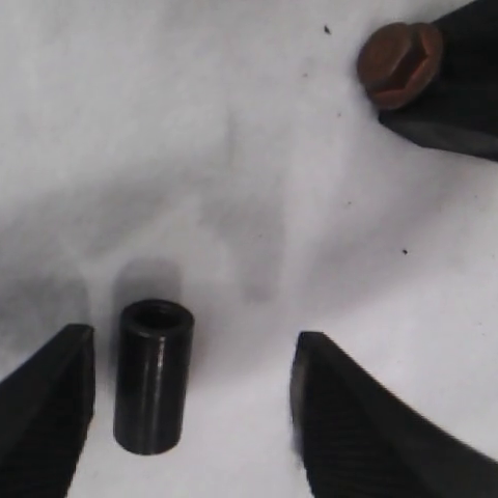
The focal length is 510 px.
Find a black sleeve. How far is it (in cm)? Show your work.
Location: (155, 377)
Endpoints: (142, 455), (159, 299)
Size in the image = √((159 − 142)² + (455 − 299)²) = 157 px
True size ≈ 3.5 cm
Depth = focal length × true size / size in the image = 510 × 3.5 / 157 = 11.4 cm
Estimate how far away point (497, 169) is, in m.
0.139
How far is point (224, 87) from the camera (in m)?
0.109
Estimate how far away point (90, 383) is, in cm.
11.3
